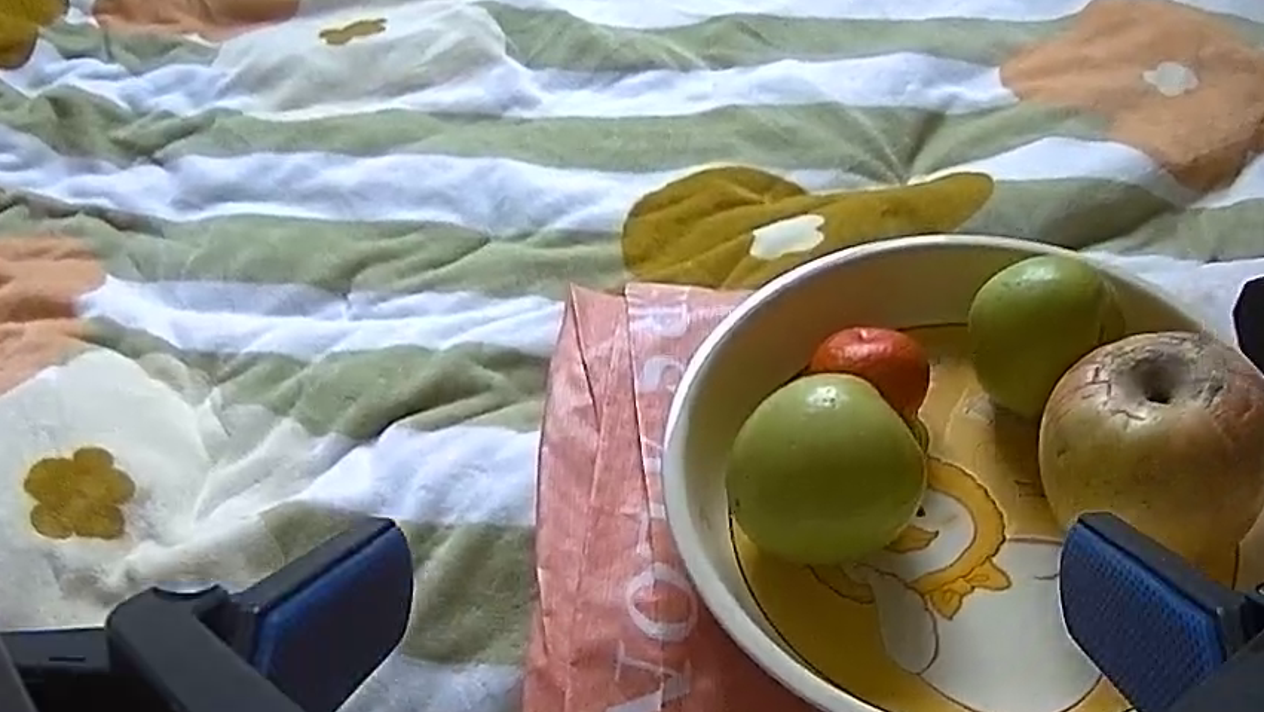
What's the green apple seen at x=828, y=464's width, in cm?
5.4
I'd like to know which is nearer the camera: the floral quilt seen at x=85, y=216 or the green apple seen at x=828, y=464.
green apple
